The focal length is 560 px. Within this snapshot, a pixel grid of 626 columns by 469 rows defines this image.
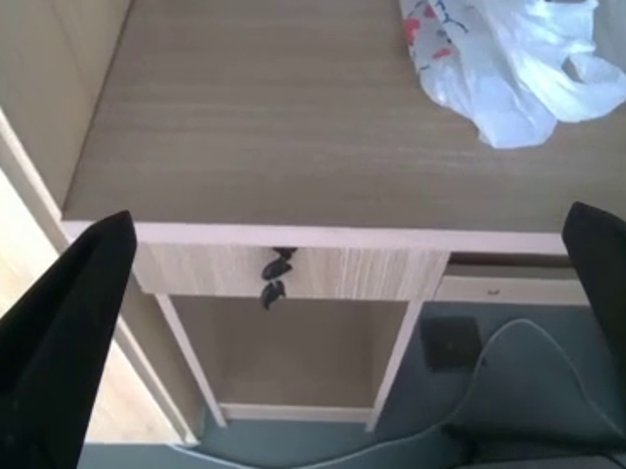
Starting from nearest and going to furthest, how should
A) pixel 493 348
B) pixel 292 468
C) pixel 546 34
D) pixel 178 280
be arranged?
pixel 546 34
pixel 178 280
pixel 292 468
pixel 493 348

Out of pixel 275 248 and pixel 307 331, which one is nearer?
pixel 275 248

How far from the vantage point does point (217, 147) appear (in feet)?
1.549

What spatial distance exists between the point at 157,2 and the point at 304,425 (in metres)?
0.749

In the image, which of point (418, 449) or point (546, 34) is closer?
point (546, 34)

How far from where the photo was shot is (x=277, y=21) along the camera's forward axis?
1.884 ft

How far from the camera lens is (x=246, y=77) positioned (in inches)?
20.58

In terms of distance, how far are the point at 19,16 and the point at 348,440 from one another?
2.835 ft

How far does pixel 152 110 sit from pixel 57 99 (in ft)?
0.300

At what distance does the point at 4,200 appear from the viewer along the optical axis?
38.0 centimetres

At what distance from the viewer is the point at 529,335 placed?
3.710 feet

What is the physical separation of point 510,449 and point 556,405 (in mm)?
129

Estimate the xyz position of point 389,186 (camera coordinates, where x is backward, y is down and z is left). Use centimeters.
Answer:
(-45.3, -3.7, -6.1)

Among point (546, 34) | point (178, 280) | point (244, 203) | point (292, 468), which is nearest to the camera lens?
point (546, 34)

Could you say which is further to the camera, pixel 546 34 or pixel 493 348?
pixel 493 348

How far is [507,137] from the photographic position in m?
0.469

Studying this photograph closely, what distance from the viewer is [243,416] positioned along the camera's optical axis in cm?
101.0

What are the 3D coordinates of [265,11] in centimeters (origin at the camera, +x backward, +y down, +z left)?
(-58.3, -22.9, 4.9)

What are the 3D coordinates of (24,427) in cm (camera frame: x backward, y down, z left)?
(-8.0, 2.8, 4.2)

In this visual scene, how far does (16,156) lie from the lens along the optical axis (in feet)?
1.212

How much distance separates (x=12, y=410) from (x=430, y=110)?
0.472 metres

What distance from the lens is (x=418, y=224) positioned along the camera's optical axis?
43.2 centimetres

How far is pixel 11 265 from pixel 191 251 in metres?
0.148
